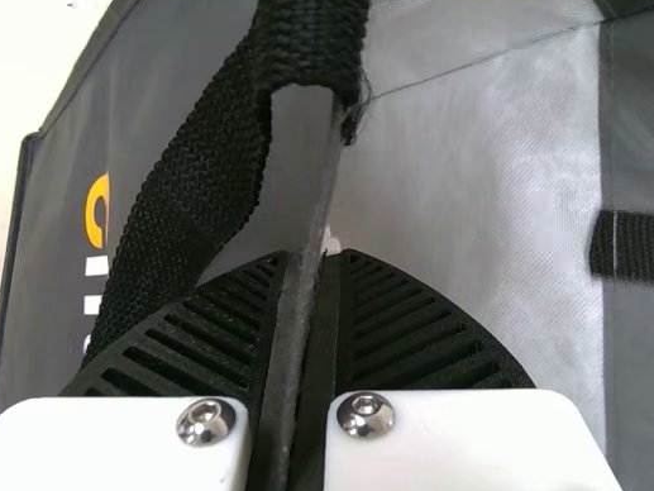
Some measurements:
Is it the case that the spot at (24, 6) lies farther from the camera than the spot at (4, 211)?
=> Yes.
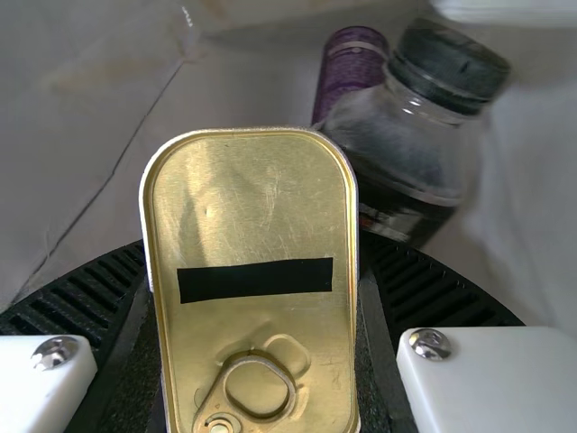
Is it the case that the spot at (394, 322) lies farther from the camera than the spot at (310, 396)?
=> No.
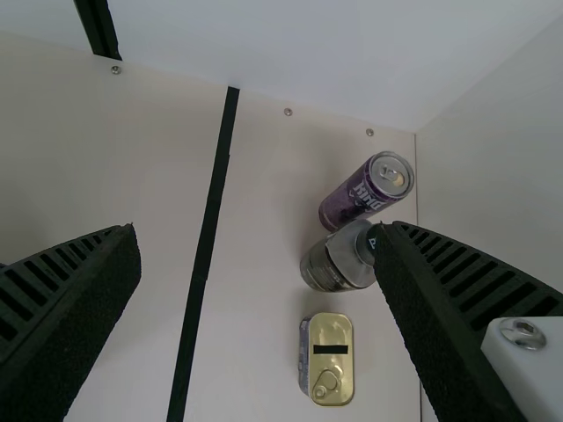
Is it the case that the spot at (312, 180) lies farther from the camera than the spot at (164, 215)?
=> Yes.
